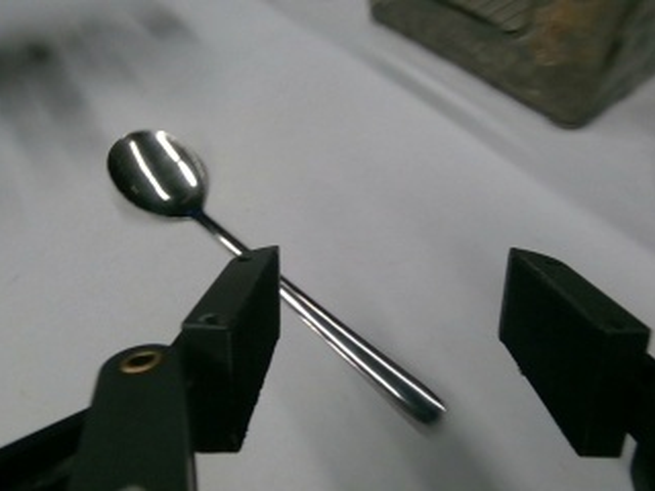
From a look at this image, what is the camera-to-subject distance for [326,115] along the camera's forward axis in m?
0.226

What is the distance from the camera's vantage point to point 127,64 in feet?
0.955

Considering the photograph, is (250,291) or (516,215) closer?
(250,291)

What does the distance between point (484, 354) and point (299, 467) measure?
6.8 centimetres

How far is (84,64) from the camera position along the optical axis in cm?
30.1

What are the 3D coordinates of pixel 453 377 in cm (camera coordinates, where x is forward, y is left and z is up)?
(14.3, -4.1, -4.3)

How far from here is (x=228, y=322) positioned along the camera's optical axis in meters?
0.069

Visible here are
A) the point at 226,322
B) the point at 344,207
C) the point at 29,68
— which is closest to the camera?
the point at 226,322

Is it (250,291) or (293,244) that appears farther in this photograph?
(293,244)

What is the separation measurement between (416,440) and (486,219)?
0.288ft

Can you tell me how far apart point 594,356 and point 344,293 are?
4.19 inches

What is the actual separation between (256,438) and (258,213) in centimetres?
9.4

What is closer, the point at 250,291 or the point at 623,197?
the point at 250,291

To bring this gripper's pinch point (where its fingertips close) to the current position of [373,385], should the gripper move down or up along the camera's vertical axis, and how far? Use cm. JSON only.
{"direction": "down", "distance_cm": 4.0}

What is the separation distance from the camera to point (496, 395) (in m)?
0.137

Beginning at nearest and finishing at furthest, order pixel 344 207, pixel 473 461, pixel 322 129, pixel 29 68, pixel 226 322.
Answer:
pixel 226 322 < pixel 473 461 < pixel 344 207 < pixel 322 129 < pixel 29 68

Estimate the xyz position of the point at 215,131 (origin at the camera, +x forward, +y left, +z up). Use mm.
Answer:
(236, 58, 60)

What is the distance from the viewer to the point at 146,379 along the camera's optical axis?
2.48 inches

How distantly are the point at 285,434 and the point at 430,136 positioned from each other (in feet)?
0.464

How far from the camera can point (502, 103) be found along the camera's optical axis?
8.17 inches

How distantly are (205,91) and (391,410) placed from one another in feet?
0.671

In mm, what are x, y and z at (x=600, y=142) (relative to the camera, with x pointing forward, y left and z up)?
(184, -117, 44)

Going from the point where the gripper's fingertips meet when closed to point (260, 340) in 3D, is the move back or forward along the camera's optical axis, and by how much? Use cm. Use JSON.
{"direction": "back", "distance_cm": 2.7}

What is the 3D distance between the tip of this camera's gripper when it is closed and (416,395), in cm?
5.3

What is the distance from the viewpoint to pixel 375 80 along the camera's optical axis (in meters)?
0.235

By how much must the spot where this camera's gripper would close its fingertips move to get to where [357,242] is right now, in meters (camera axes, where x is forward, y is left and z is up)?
(0.067, 0.002, 0.008)

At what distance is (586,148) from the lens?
18.4 cm
